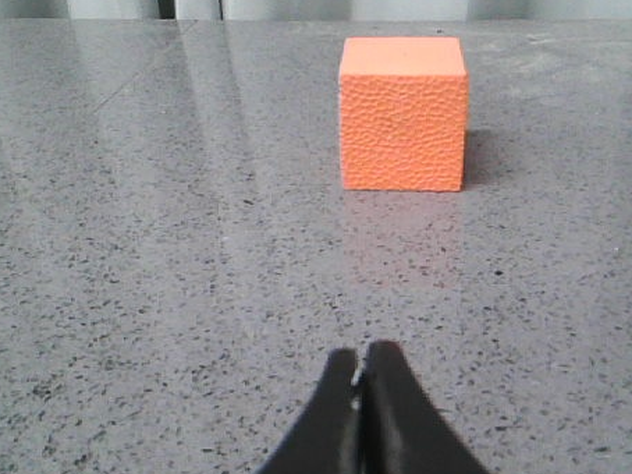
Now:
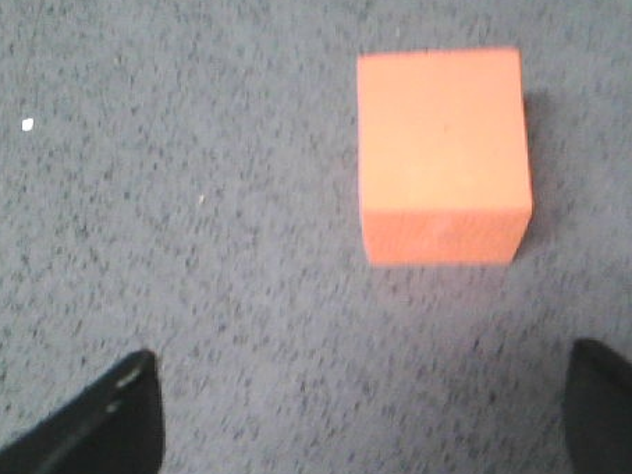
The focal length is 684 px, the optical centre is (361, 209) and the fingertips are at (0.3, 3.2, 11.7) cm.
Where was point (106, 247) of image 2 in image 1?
[124, 177]
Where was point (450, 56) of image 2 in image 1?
[410, 39]
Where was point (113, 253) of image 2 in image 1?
[128, 180]
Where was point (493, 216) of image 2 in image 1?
[439, 84]
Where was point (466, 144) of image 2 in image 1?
[420, 58]
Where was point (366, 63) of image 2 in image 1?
[351, 39]
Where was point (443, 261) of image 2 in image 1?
[404, 187]
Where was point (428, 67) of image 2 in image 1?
[394, 41]
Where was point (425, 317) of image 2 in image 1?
[387, 212]
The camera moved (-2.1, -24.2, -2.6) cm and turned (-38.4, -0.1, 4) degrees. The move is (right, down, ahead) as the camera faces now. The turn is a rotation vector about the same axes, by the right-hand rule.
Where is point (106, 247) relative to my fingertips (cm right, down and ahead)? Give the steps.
Match in image 1: (124, 177)
Lens distortion: small
With the camera's turn undone = (124, 177) rotated by (38.4, 0.1, -4) degrees = (30, -360)
Parallax in y = -360 − 247 = -607 px
Pixels from centre = -360 − 209 = -569 px
Depth = (focal length × move down − pixels from centre × move ahead) / parallax = (684 × (-24.2) − (-569) × (-2.6)) / (-607) = (-16552.8 − 1479.4) / (-607) = -18032.2 / (-607) = 29.7 cm
Right of the camera = (x − centre x) × depth / focal length = (106 − 361) × 29.7 / 684 = -11.1 cm
Down from the camera = (y − centre y) × depth / focal length = (247 − 209) × 29.7 / 684 = 1.6 cm
From the fingertips = (right, down, depth) − fingertips = (-11.1, 1.6, 29.7) − (0.3, 3.2, 11.7) = (-11.4, -1.6, 18.0) cm
Would closing now pinch that exact spot? no
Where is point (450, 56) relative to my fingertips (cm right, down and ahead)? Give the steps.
Match in image 1: (410, 39)
Lens distortion: small
With the camera's turn undone = (410, 39) rotated by (38.4, 0.1, -4) degrees = (398, -684)
Parallax in y = -684 − 56 = -740 px
Pixels from centre = -684 − 209 = -893 px
Depth = (focal length × move down − pixels from centre × move ahead) / parallax = (684 × (-24.2) − (-893) × (-2.6)) / (-740) = (-16552.8 − 2321.8) / (-740) = -18874.6 / (-740) = 25.5 cm
Right of the camera = (x − centre x) × depth / focal length = (450 − 361) × 25.5 / 684 = 3.3 cm
Down from the camera = (y − centre y) × depth / focal length = (56 − 209) × 25.5 / 684 = -5.7 cm
From the fingertips = (right, down, depth) − fingertips = (3.3, -5.7, 25.5) − (0.3, 3.2, 11.7) = (3.0, -8.9, 13.8) cm
Would closing now pinch that exact spot? no
